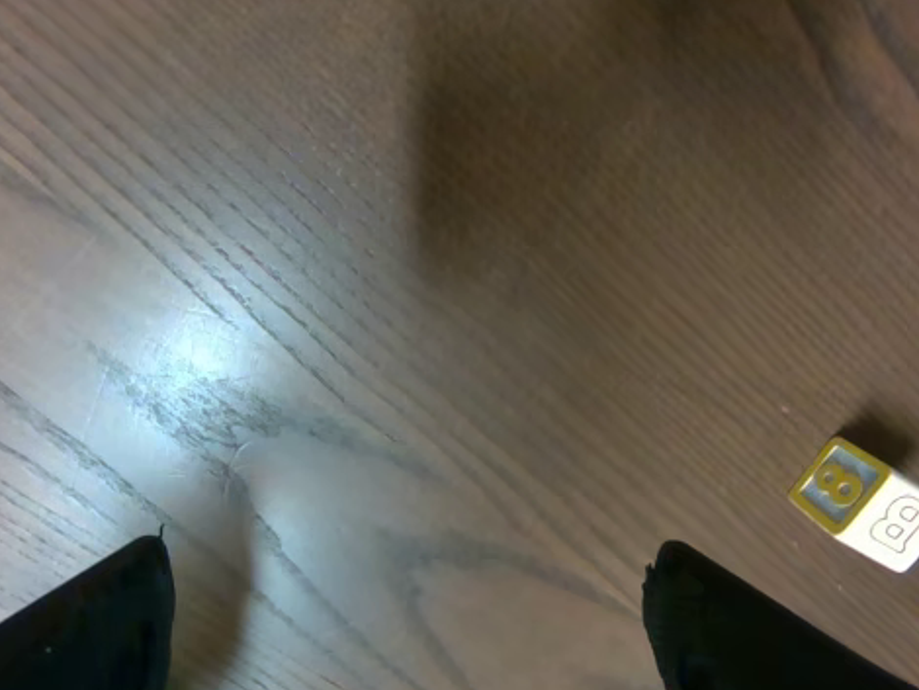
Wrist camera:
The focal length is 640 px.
* **the cube at pixel (882, 515) side relative to gripper (left/right):** Right.
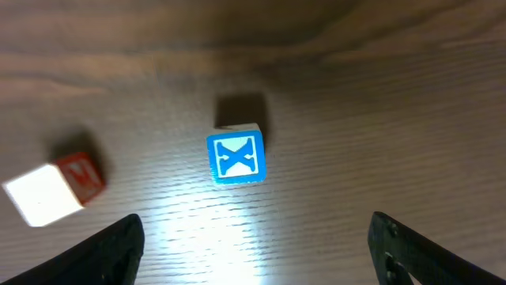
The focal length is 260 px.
* **the cube at pixel (51, 191) side relative to gripper (left/right):** Left.
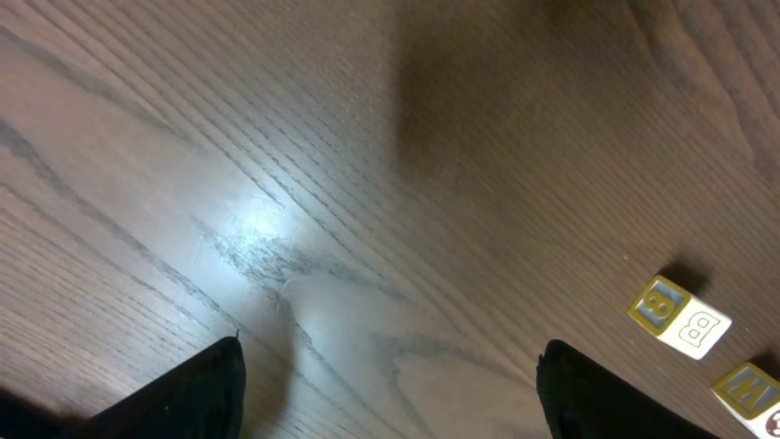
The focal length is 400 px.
* **the cube at pixel (686, 323) side relative to gripper (left/right):** Right.
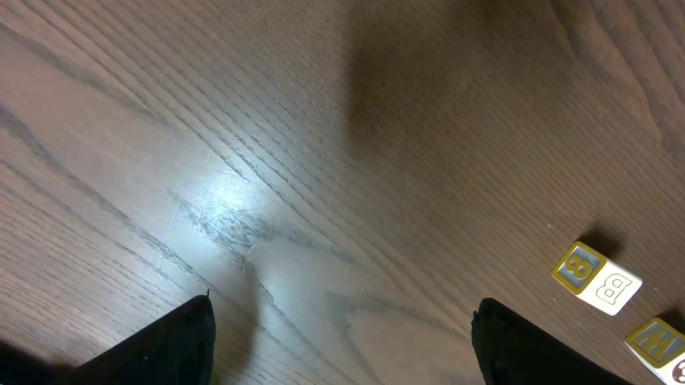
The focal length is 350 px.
* **the cube at pixel (600, 282) side relative to gripper (left/right):** Right.
